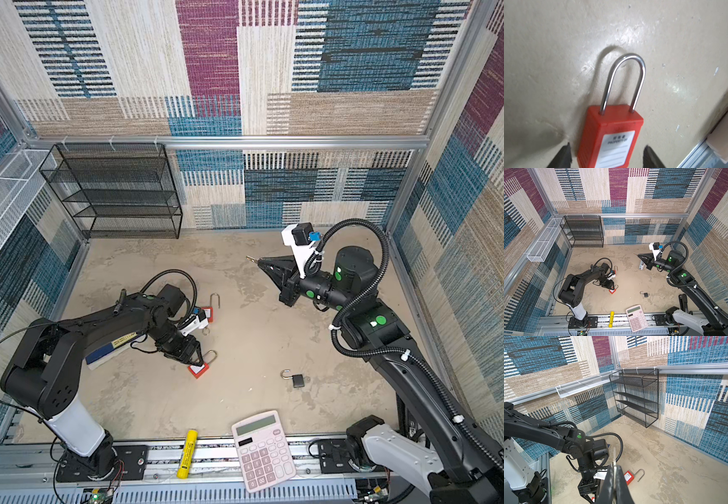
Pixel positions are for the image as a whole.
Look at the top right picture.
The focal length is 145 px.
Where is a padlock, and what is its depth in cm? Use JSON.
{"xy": [611, 133], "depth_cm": 9.6}
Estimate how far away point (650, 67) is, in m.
0.121
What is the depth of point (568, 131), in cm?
10.4
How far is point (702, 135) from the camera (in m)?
0.225
